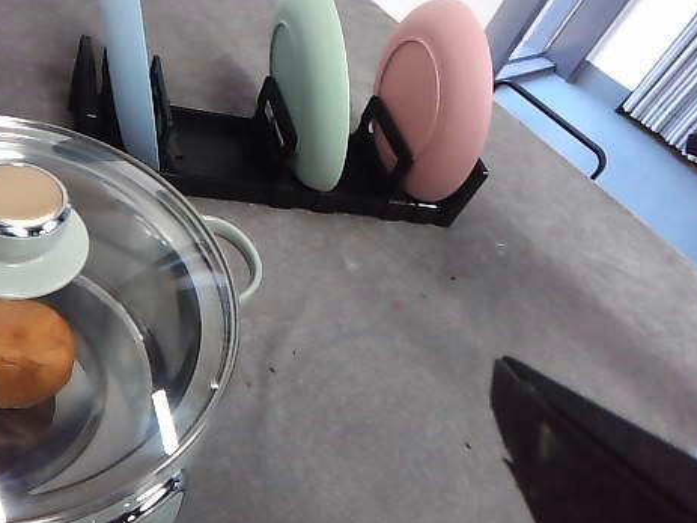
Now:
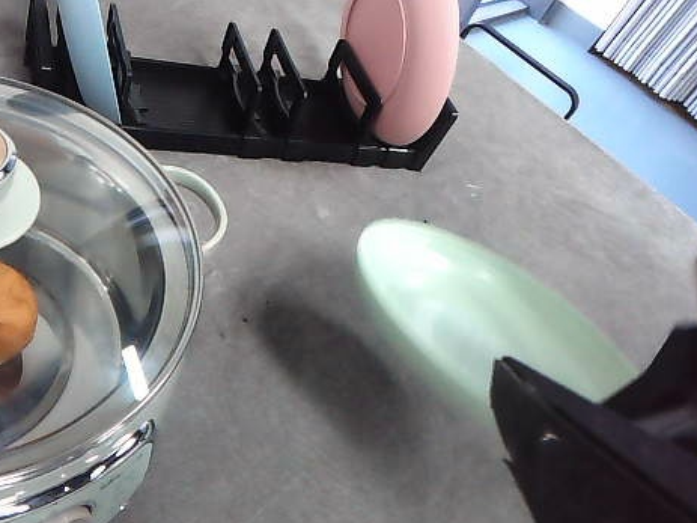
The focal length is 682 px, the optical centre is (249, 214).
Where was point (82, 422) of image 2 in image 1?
[114, 470]
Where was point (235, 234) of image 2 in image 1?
[266, 283]
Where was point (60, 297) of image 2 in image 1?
[97, 343]
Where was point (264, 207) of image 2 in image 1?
[293, 257]
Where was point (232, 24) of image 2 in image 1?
[269, 78]
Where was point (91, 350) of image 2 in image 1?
[123, 397]
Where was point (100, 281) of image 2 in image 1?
[136, 329]
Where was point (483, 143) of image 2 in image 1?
[512, 202]
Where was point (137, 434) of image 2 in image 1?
[169, 484]
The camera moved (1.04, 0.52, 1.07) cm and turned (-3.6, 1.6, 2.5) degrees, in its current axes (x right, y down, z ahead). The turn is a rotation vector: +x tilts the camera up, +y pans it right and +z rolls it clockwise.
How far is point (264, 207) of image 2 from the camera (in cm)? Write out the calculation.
In image 1: (293, 257)
Lens distortion: small
Corrected for the turn = (293, 257) rotated by (3.6, -1.6, -2.5) degrees = (275, 213)
Shift in x = 275 - 264 = 11 px
Pixels from centre = 275 - 249 = 26 px
Depth = (focal length * move right - pixels from centre * move ahead) / shift = (682 * 1.04 - 26 * 1.07) / 11 = (709.28 - 27.82) / 11 = 681.46 / 11 = 62.0 cm
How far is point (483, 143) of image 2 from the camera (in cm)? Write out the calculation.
In image 1: (512, 202)
Lens distortion: small
Corrected for the turn = (512, 202) rotated by (3.6, -1.6, -2.5) degrees = (490, 148)
Shift in x = 490 - 483 = 7 px, too small to triangulate
Depth ≈ 82.8 cm
